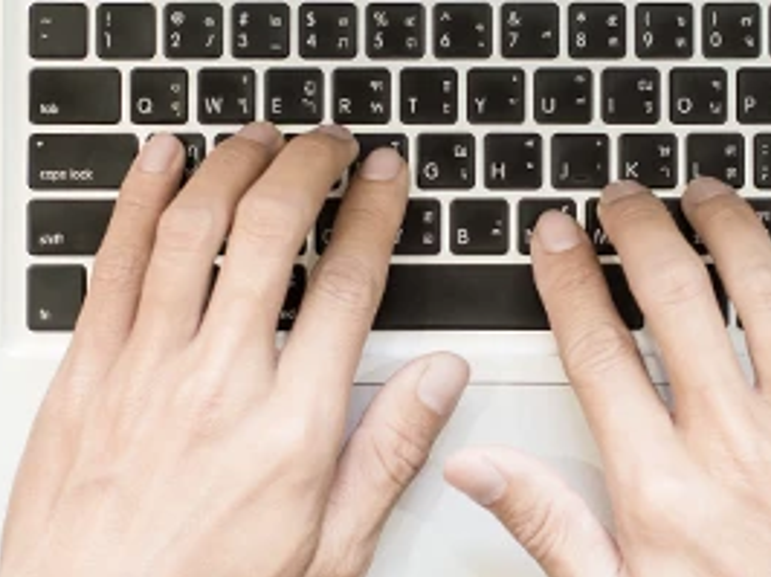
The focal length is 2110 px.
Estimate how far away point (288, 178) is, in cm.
58.9
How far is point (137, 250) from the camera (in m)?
0.594
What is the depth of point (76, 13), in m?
0.604
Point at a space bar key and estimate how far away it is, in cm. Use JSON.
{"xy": [462, 300], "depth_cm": 60.1}
